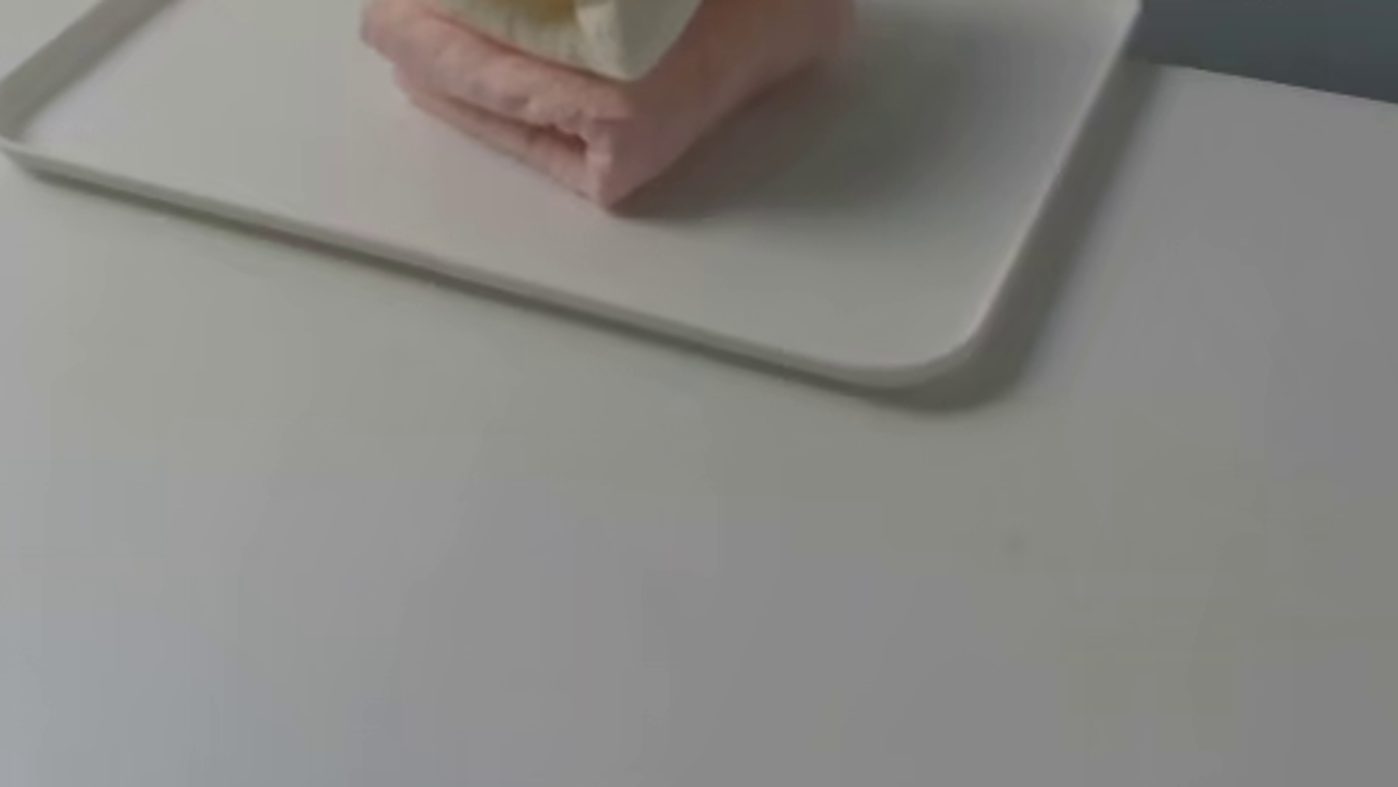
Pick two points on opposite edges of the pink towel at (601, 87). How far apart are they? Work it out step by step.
Physical size ≈ 13.6 cm
Endpoints: (422, 107), (810, 66)
Apparent size = √((810 - 422)² + (107 - 66)²) = 390 px
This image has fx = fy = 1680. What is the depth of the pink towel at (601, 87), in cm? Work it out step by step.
Distance from the camera = focal length · physical size / apparent size = 1680 · 13.6 / 390 = 58.6 cm
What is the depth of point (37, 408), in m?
0.497
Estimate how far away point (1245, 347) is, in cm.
51.6
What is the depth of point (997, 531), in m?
0.466
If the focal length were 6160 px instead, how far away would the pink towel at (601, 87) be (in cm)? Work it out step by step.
Distance from the camera = focal length · physical size / apparent size = 6160 · 13.6 / 390 = 214.8 cm
